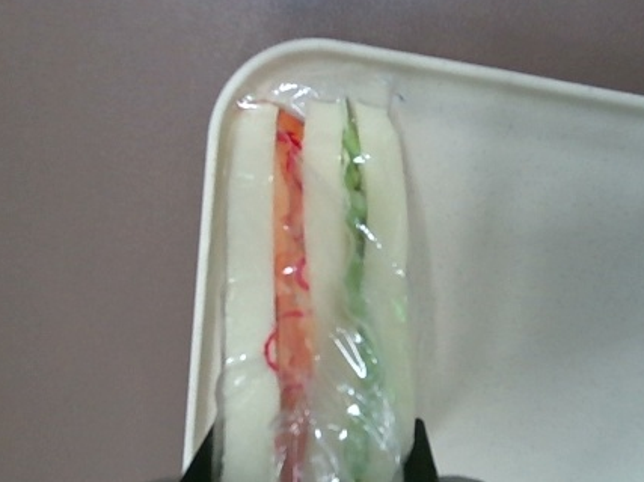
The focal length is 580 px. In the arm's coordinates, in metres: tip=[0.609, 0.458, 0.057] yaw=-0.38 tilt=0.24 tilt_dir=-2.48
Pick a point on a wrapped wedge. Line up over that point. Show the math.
Wrapped wedge: at (308, 365)
Where the gripper would land: (323, 444)
Error right in the picture ≈ 0.001 m
Error up in the picture ≈ 0.035 m
Picture right, in the arm's axes = (cos(yaw), sin(yaw)) = (cos(-0.38), sin(-0.38)) = (0.929, -0.371)
Picture up, in the arm's axes = (-sin(yaw), cos(yaw)) = (0.371, 0.929)
Move = error right · picture right + error up · picture up = 0.001 · (0.929, -0.371) + 0.035 · (0.371, 0.929) = (0.014, 0.032) m
Target = tip + move = (0.609, 0.458) + (0.014, 0.032) = (0.623, 0.490) m
Length of the move = √(0.014² + 0.032²) = 0.035 m
Lined up already (within 0.02 m)? 0.035 ≥ 0.02, so no
